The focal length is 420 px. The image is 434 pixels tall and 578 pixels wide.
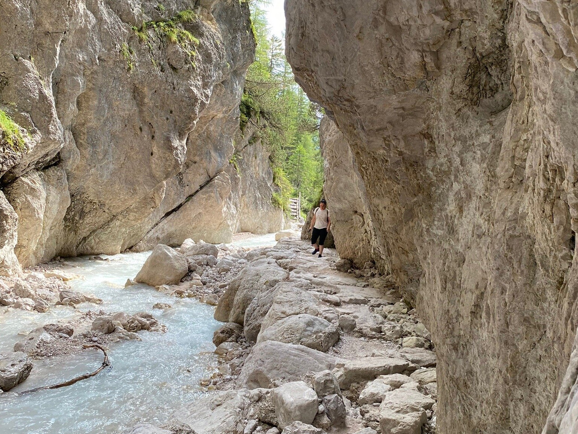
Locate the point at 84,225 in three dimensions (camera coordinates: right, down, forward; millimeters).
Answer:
(-5973, 259, 12231)

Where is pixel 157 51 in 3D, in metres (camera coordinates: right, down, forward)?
(-3.94, -4.96, 12.55)

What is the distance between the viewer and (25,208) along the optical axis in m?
8.53

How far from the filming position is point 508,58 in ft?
7.96

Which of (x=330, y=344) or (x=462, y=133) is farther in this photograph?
(x=330, y=344)

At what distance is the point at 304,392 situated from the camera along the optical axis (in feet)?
9.78

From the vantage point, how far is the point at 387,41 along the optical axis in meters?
3.16

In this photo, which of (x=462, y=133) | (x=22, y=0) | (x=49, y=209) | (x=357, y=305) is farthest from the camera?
(x=49, y=209)

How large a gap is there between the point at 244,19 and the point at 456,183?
16.4 metres

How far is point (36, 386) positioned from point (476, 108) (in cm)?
497

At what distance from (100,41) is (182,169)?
6.67m

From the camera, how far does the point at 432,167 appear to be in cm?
300

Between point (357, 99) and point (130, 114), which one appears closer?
point (357, 99)

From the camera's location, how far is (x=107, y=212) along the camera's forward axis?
1256 centimetres

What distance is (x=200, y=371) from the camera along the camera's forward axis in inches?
196

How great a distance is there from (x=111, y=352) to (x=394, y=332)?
3.66m

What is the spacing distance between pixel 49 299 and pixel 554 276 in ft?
25.5

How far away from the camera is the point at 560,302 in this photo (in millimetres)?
1632

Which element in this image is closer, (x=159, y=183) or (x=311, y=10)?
(x=311, y=10)

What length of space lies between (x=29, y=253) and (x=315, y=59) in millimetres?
8221

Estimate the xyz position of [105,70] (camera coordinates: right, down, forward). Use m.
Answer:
(-4.73, -3.78, 10.83)

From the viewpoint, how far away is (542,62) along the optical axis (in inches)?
58.5

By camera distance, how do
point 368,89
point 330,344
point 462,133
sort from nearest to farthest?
point 462,133, point 368,89, point 330,344
